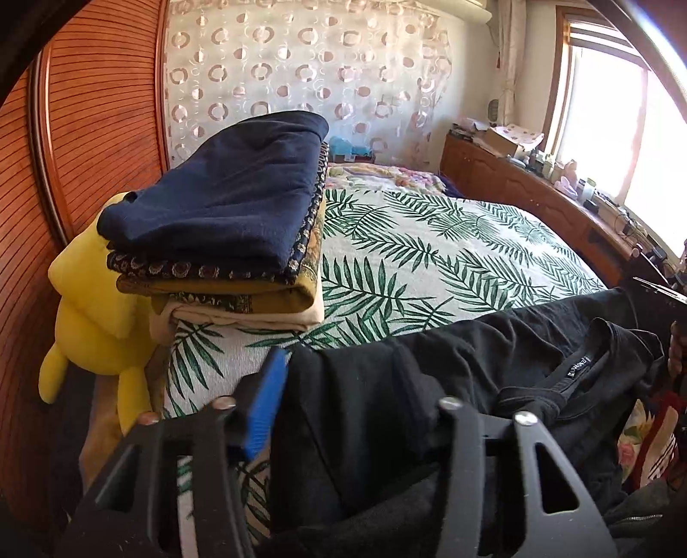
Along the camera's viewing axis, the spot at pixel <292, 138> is 0.258 m out.
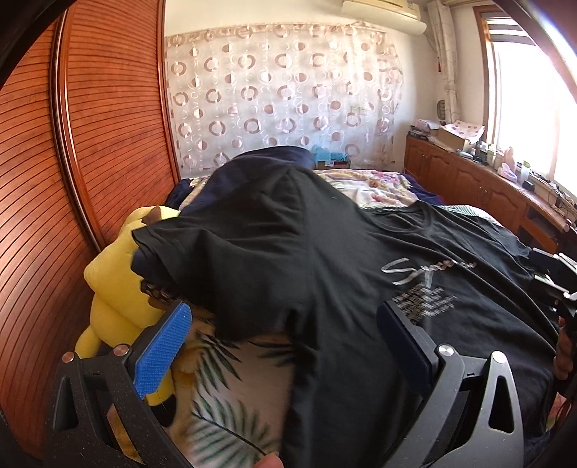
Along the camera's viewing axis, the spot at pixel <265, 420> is 0.143 m out.
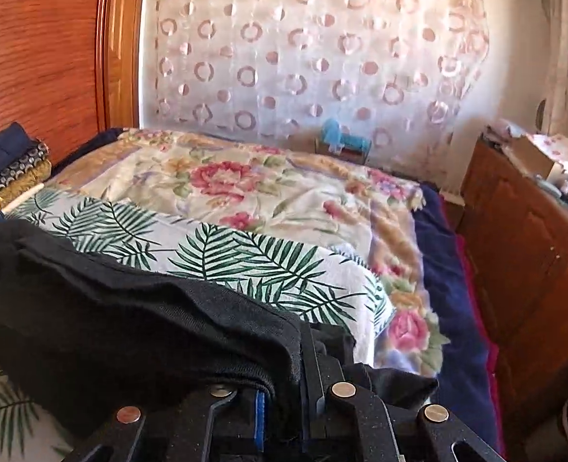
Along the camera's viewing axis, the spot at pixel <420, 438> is 0.059 m out.
